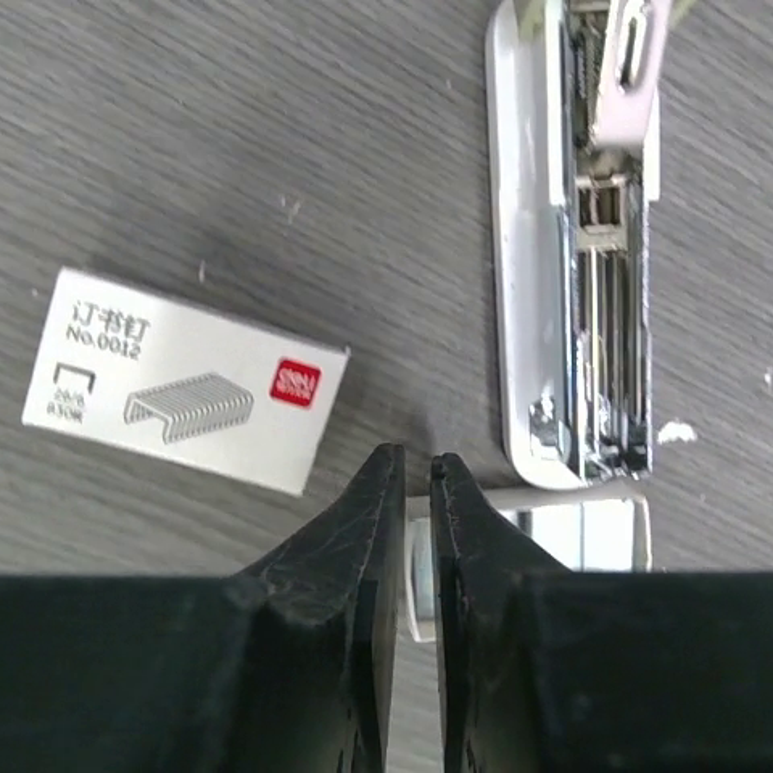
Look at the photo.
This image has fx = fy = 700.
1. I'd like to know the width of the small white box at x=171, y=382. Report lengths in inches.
My estimate is 1.2 inches.
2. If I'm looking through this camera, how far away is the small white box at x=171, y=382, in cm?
Estimated at 13.2 centimeters.
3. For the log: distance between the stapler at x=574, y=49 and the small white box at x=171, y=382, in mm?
Somewhere around 94 millimeters.
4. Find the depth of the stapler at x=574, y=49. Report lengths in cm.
11.9 centimeters from the camera.
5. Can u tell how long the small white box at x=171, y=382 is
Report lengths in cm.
5.4 centimeters, roughly.
